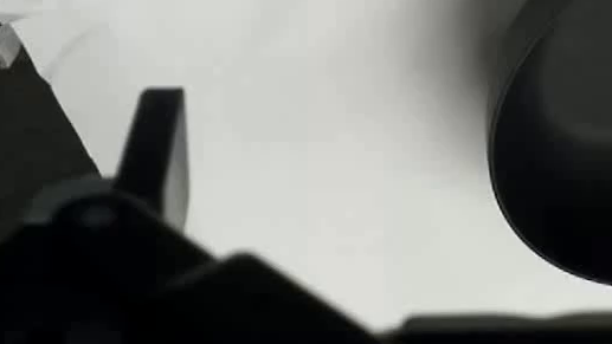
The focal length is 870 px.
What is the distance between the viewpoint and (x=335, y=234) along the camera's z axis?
440 mm

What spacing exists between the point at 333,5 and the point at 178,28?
0.228 ft

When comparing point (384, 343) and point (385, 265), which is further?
point (385, 265)

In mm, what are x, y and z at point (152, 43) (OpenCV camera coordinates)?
(-65, -55, 364)

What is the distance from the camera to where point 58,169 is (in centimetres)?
133.2

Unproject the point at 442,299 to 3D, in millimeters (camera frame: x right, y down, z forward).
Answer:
(73, 68, 476)

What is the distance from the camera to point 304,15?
0.379m

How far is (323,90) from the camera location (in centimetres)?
39.9

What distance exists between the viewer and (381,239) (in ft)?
1.465

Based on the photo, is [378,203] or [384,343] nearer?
[384,343]

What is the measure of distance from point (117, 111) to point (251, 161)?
6.7cm

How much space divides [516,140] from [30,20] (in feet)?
0.732

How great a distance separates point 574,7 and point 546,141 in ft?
0.217

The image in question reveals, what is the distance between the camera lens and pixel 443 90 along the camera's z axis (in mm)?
414

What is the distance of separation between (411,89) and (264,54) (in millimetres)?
74

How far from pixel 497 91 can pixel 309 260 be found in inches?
6.05

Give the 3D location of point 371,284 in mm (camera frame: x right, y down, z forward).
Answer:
(34, 58, 459)

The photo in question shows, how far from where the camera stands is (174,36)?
36.4 cm

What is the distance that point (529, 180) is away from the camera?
41.0cm

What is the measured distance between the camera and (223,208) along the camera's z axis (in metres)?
0.416
